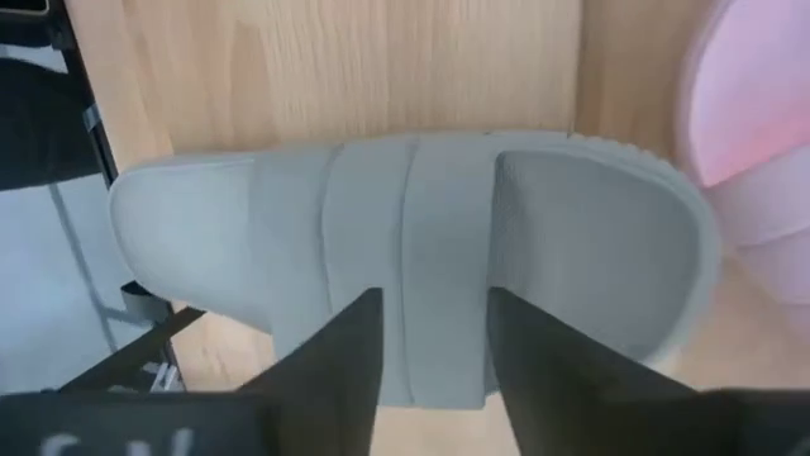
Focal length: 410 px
Along where the gripper points, the separation between its tips and the broad strap at (424, 253) is 0.02 m.
